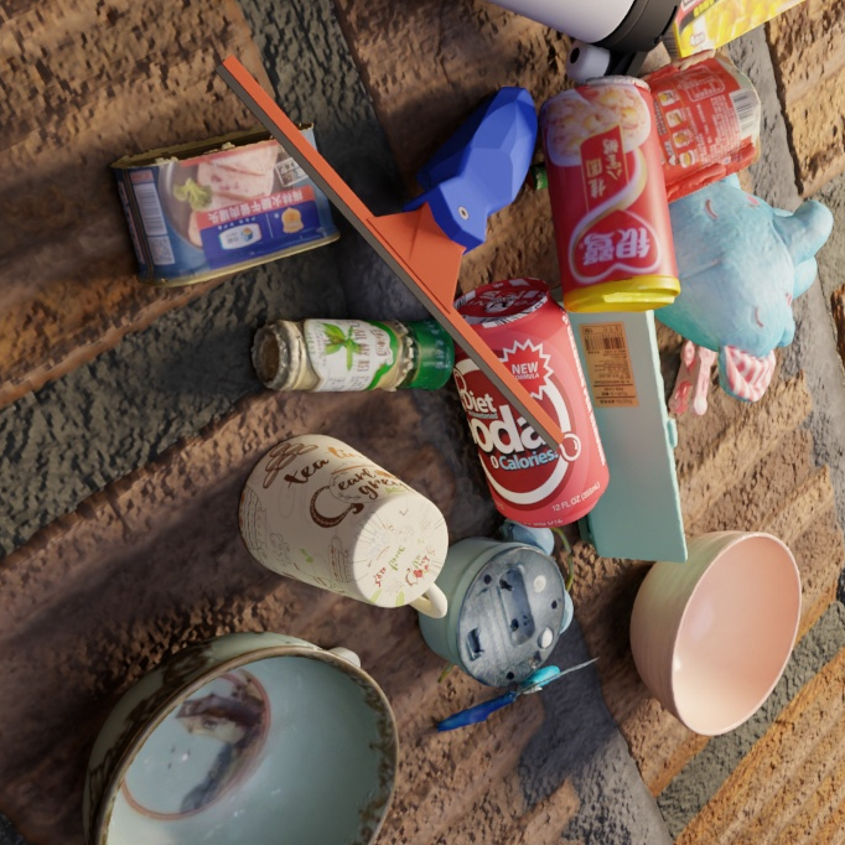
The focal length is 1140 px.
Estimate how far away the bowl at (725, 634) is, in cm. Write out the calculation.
Edge pixels: (711, 532), (711, 737)
Physical span across the line of sight: about 15.1 cm
Span in pixels = 737 - 532 = 205 px
Distance from the camera = focal length * physical span / span in pixels = 1140 * 15.1 / 205 = 84.0 cm
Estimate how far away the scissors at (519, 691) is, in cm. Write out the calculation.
Edge pixels: (454, 730), (594, 657)
Physical span across the line of sight: about 9.9 cm
Span in pixels = sqrt((594 - 454)^2 + (730 - 657)^2) = 158 px
Distance from the camera = focal length * physical span / span in pixels = 1140 * 9.9 / 158 = 71.4 cm
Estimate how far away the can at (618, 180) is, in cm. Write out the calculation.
Edge pixels: (594, 78), (625, 311)
Physical span across the line of sight: about 13.5 cm
Span in pixels = sqrt((625 - 594)^2 + (311 - 78)^2) = 235 px
Distance from the camera = focal length * physical span / span in pixels = 1140 * 13.5 / 235 = 65.5 cm
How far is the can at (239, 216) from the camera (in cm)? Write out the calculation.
Edge pixels: (131, 242), (323, 193)
Physical span across the line of sight: about 9.6 cm
Span in pixels = sqrt((323 - 131)^2 + (242 - 193)^2) = 198 px
Distance from the camera = focal length * physical span / span in pixels = 1140 * 9.6 / 198 = 55.3 cm
